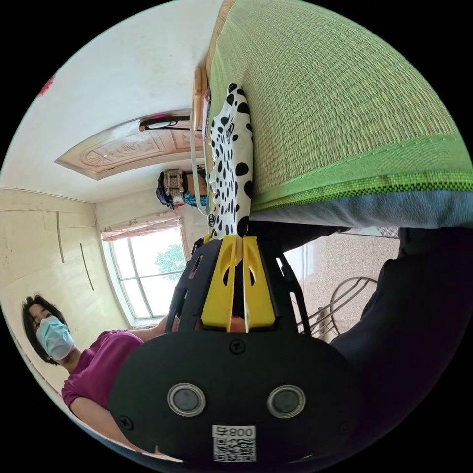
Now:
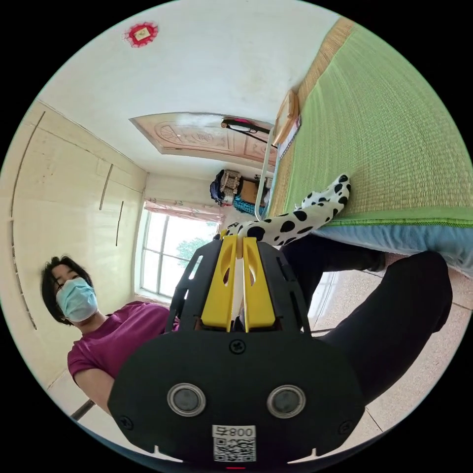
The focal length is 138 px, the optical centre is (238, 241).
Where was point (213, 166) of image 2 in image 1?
[151, 172]
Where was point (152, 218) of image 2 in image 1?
[115, 247]
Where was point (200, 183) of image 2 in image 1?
[145, 193]
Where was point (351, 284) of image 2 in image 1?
[323, 249]
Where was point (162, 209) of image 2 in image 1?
[120, 234]
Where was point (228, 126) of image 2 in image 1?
[147, 127]
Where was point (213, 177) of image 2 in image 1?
[155, 183]
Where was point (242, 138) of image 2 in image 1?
[167, 134]
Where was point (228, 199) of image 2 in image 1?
[178, 199]
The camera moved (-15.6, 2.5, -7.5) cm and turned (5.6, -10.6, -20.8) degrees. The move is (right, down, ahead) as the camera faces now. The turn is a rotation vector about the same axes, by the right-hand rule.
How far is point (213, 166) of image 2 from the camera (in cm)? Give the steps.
Match in image 1: (151, 172)
Lens distortion: too large to triangulate
Depth ≈ 226.5 cm
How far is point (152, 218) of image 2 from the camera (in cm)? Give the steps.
Match in image 1: (115, 247)
Lens distortion: too large to triangulate
Depth ≈ 322.5 cm
